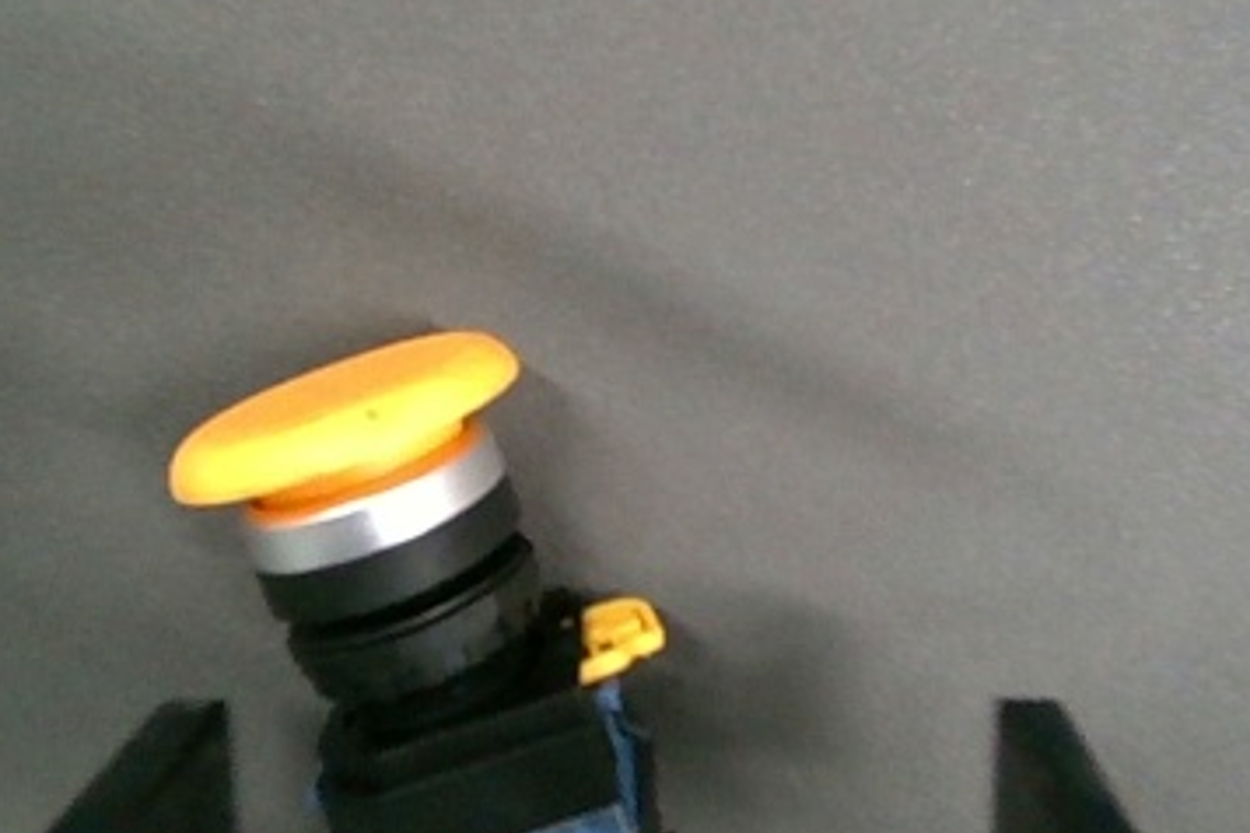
Judging from the image, the yellow button @ <309, 442> is about 3.9 cm long.
The distance between the lens and the yellow button @ <309, 442> is 14.1 cm.
